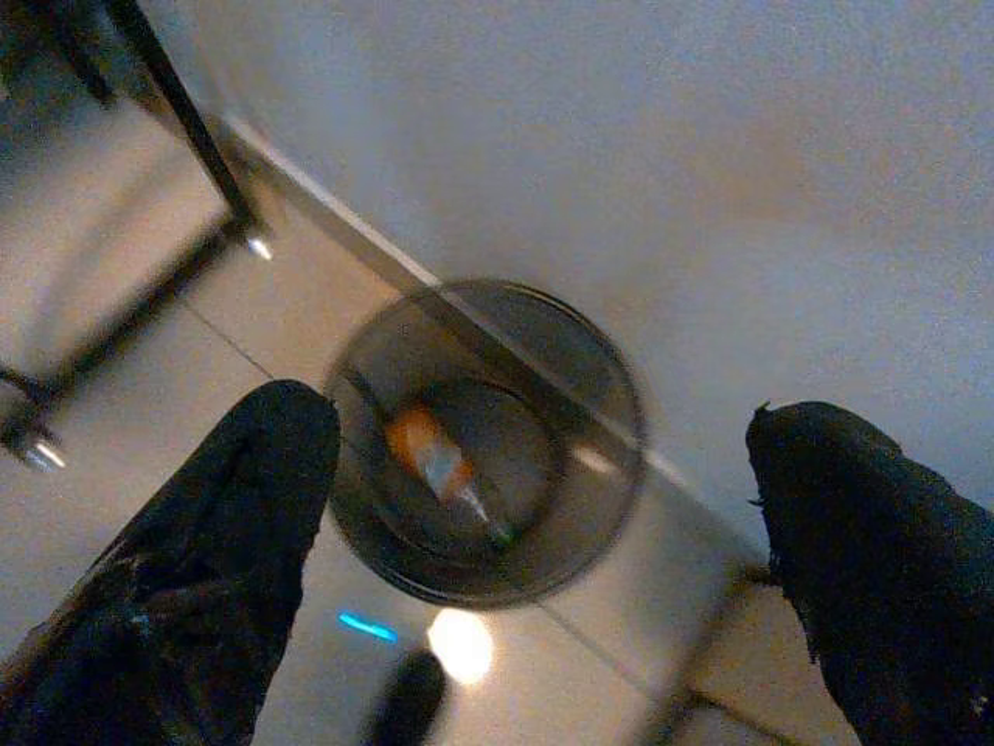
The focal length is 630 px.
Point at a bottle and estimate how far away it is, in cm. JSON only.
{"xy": [420, 443], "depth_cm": 70.2}
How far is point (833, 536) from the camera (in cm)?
7.8
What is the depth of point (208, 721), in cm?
6.4
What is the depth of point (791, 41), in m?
0.230
